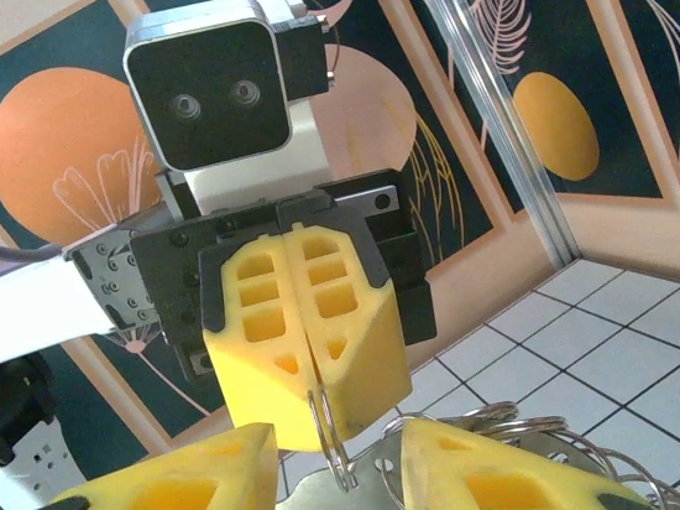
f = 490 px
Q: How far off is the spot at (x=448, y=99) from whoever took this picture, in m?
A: 0.810 m
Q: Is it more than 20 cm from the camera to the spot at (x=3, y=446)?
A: yes
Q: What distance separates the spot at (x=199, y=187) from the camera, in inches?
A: 6.9 in
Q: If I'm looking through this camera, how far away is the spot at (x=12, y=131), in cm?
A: 67.4 cm
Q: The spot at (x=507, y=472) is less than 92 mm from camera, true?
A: yes
